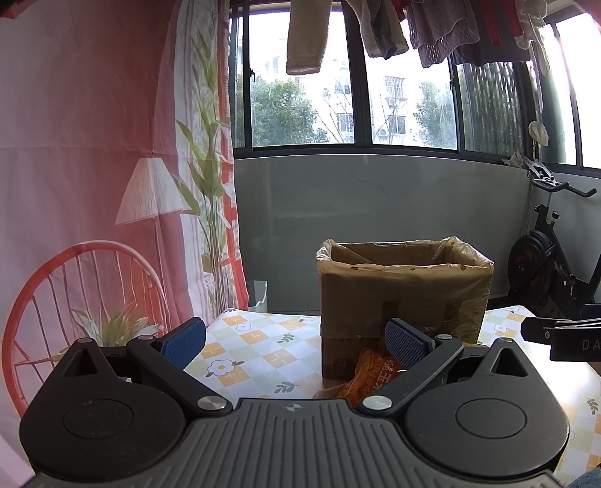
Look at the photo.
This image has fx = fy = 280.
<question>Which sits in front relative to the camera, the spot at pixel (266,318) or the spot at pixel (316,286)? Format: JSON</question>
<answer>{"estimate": "spot at pixel (266,318)"}</answer>
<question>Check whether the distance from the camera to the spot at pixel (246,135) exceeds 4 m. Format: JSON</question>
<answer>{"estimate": false}</answer>
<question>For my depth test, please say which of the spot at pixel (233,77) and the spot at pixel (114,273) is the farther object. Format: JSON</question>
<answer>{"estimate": "spot at pixel (233,77)"}</answer>
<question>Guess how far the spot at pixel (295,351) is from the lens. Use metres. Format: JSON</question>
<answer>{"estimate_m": 0.59}</answer>
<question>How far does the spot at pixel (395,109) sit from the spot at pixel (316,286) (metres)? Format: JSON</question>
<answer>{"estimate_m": 1.30}</answer>
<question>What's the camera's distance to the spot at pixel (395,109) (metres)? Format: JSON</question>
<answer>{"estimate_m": 1.61}</answer>
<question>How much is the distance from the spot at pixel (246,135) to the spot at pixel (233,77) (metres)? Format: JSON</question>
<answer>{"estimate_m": 0.46}</answer>
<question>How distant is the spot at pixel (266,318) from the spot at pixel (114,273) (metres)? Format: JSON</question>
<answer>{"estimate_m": 0.44}</answer>
